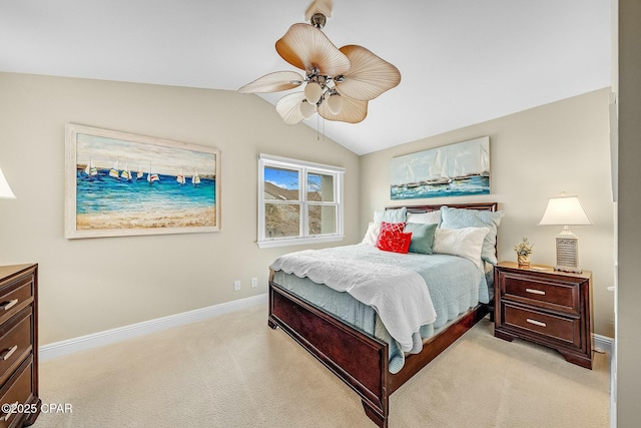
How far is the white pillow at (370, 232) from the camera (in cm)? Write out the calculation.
Edge pixels: (374, 222), (368, 244)
Real span ≈ 31.6 cm
Span in the image = √((374 − 368)² + (244 − 222)²) = 23 px
Focal length ≈ 250 px
Depth = focal length × real span / span in the image = 250 × 31.6 / 23 = 343.5 cm
